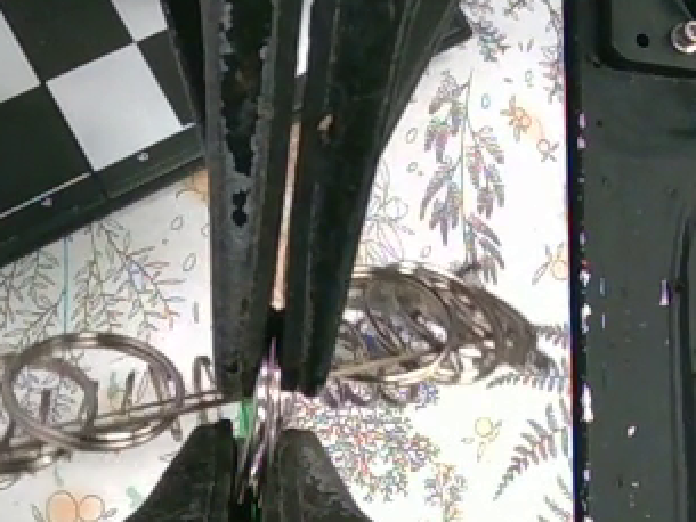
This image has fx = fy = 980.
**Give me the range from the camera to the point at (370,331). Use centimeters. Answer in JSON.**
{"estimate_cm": 37.8}

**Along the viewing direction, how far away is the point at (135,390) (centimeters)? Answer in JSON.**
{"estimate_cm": 34.5}

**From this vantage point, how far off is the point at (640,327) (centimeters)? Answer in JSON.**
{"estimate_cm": 41.2}

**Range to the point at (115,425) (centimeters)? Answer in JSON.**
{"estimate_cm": 34.2}

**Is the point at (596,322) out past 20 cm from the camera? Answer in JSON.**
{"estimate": true}

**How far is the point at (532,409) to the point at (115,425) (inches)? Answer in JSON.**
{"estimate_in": 6.4}

